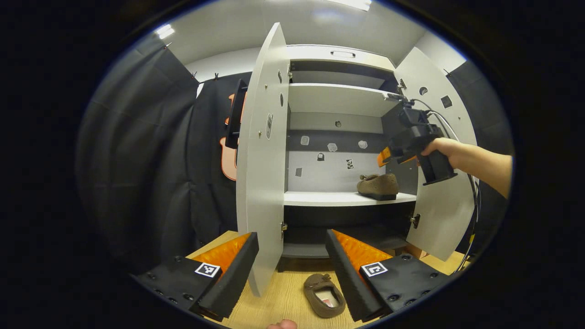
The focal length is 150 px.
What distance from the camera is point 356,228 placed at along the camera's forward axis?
0.606 meters

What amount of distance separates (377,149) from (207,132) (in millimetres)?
1176

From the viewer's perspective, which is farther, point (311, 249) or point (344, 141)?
point (344, 141)

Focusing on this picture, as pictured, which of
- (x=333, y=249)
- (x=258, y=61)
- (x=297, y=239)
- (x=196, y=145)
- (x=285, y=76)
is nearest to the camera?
(x=333, y=249)

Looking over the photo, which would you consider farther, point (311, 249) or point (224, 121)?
point (224, 121)

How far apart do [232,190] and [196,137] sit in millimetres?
525

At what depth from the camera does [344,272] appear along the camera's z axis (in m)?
0.074

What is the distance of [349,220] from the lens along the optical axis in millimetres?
672

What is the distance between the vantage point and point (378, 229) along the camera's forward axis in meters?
0.555

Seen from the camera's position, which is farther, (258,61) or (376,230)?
(376,230)

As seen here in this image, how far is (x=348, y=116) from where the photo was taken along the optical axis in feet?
2.447

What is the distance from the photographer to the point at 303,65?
1.812ft

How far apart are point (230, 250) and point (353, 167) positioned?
748 mm

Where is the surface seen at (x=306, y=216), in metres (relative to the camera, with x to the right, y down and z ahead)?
(0.074, 0.281, 0.694)

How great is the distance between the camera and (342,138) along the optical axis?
750 mm

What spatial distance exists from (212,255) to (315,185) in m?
0.701

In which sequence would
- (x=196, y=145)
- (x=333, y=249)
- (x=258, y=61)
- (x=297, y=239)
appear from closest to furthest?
(x=333, y=249) → (x=258, y=61) → (x=297, y=239) → (x=196, y=145)

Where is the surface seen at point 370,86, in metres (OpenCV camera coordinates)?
(0.458, -0.539, 0.642)

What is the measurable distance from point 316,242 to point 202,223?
0.844 meters

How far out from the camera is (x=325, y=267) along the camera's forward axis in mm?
512

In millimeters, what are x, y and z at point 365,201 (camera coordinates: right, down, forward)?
(241, 127, 423)

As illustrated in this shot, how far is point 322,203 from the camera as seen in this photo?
18.06 inches

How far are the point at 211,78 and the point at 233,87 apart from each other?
1.213 feet
